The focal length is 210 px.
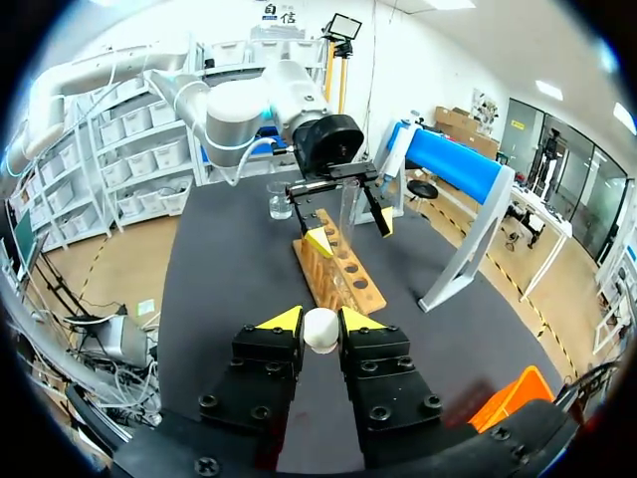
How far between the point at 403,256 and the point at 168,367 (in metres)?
0.516

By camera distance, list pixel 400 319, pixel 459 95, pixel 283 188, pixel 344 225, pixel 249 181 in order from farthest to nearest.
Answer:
pixel 459 95, pixel 249 181, pixel 283 188, pixel 400 319, pixel 344 225

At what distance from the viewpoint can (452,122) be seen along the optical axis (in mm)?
2471

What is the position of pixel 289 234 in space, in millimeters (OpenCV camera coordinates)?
(-80, 5, 496)

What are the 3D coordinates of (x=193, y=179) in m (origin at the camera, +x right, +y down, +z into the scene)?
(-1.289, -0.525, 1.766)

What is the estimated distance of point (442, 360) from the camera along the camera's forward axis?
25.2 cm

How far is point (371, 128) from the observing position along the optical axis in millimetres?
2563

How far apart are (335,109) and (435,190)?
147.0 centimetres

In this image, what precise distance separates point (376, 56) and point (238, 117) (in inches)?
108.63

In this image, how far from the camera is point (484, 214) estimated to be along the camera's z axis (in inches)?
9.35

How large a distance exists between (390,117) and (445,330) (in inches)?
116.54

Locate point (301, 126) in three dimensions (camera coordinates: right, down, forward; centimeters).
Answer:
(-3.2, -15.7, 28.4)

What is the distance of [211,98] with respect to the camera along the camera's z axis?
256mm

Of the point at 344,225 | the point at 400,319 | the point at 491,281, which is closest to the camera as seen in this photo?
the point at 344,225

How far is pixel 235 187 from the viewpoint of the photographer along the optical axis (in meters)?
0.687

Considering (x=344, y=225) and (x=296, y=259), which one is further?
(x=296, y=259)

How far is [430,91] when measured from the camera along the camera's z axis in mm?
2419

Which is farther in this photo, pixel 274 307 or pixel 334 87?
pixel 334 87

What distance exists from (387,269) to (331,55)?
1789 mm

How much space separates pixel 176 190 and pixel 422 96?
11.464ft

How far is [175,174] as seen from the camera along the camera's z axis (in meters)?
1.743

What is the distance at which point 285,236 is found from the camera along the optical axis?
49.0 cm

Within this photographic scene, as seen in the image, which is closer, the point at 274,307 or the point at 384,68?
the point at 274,307
